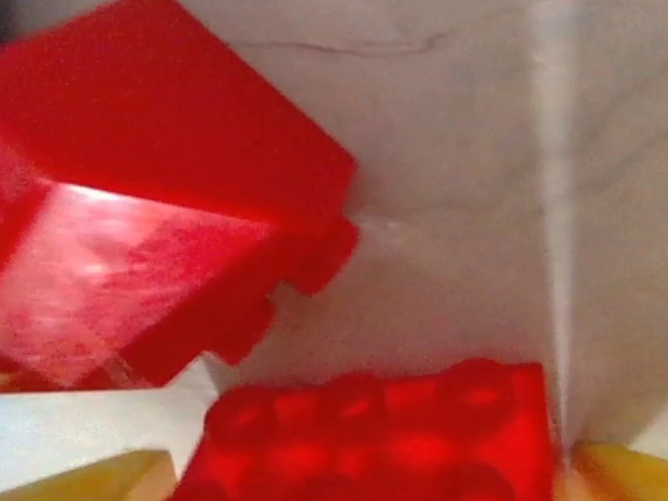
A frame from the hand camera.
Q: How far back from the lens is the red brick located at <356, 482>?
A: It's about 75 mm away.
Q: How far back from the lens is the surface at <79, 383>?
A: It's about 65 mm away.
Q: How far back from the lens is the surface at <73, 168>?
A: It's about 49 mm away.
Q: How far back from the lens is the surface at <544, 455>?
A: It's about 75 mm away.
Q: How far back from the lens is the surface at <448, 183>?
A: It's about 71 mm away.
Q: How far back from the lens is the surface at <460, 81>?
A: It's about 64 mm away.
